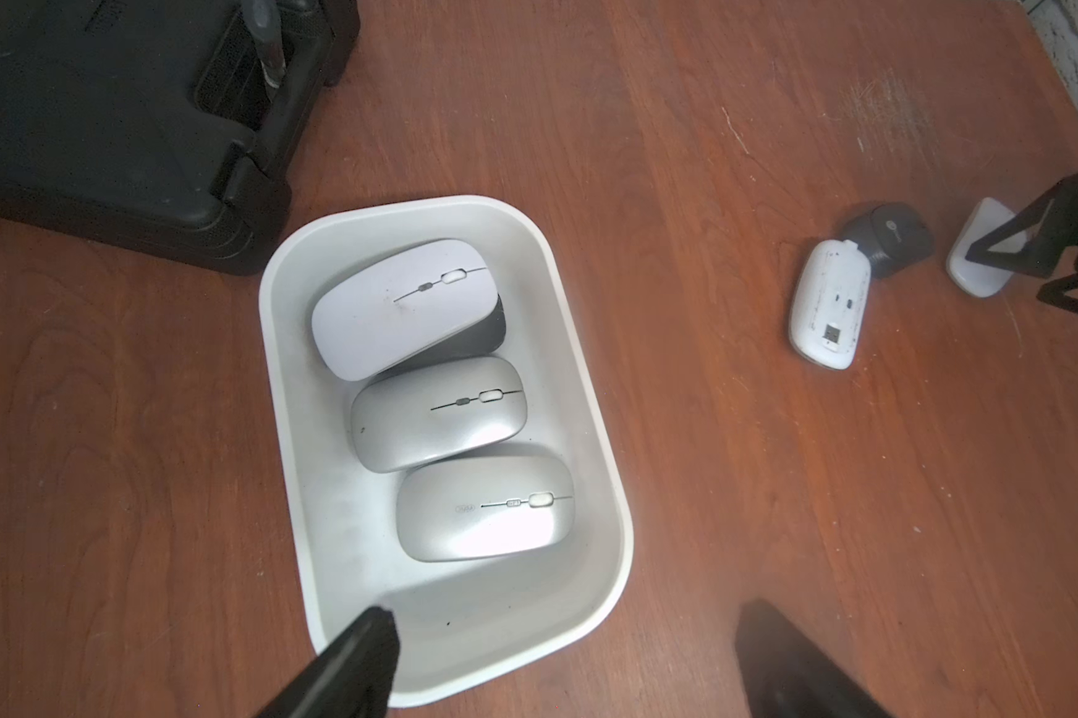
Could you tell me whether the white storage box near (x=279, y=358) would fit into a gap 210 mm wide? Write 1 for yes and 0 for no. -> 1
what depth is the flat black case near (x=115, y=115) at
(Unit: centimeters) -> The depth is 23.2 cm.
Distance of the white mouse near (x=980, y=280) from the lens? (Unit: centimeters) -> 39.3 cm.
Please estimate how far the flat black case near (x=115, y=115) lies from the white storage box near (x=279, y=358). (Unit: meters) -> Looks like 0.167 m.
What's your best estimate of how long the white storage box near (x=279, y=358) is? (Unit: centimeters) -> It comes to about 24.9 cm.
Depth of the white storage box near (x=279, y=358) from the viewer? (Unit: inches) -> Somewhere near 8.4 in.
